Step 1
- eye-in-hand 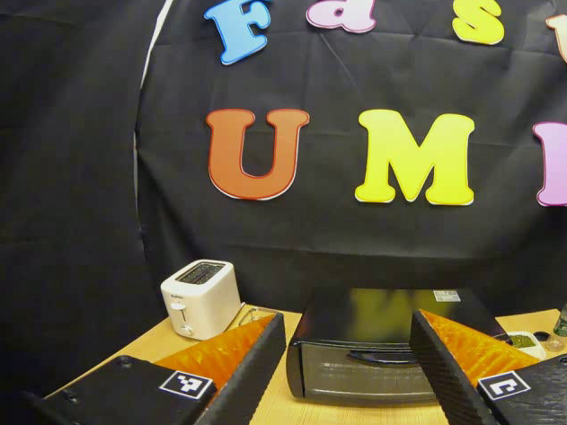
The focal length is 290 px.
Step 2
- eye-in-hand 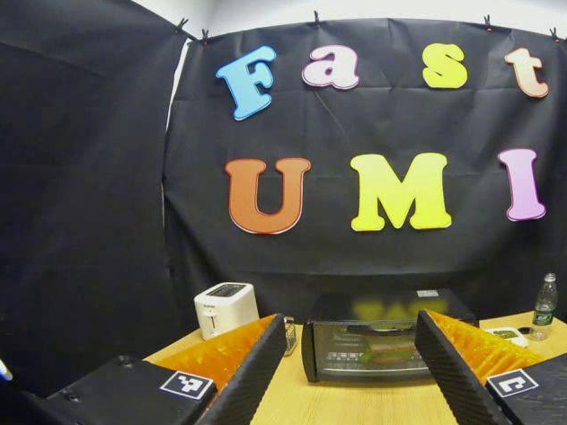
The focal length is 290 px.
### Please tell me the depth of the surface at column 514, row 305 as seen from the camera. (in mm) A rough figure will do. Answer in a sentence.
It's roughly 706 millimeters from the lens.

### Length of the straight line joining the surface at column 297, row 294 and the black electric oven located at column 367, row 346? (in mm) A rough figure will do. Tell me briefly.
Estimated: 491 millimeters.

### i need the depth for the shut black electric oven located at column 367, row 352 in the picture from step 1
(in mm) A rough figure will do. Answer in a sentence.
The shut black electric oven located at column 367, row 352 in the picture from step 1 sits about 328 millimeters away.

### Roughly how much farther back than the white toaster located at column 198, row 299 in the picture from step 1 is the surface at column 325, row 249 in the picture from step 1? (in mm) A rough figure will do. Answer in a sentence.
The surface at column 325, row 249 in the picture from step 1 sits 234 millimeters further back.

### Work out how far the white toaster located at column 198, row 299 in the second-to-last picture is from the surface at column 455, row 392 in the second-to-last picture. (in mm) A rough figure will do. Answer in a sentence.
They're about 556 millimeters apart.

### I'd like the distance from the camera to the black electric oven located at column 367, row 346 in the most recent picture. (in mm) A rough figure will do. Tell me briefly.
About 469 millimeters from the camera.

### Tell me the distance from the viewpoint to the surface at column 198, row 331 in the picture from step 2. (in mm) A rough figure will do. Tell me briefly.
784 millimeters from the camera.

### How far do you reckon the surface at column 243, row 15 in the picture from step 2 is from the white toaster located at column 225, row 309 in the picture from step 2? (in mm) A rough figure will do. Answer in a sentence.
The distance is about 1689 millimeters.

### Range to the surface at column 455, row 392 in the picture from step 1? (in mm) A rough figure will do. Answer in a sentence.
It's about 66 millimeters away.

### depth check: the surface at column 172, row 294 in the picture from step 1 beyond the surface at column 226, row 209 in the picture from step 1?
Nope

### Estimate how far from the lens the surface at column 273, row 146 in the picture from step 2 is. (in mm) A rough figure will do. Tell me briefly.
Approximately 1016 millimeters.

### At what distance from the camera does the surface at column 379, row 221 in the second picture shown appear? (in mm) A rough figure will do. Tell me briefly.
Depth: 911 millimeters.

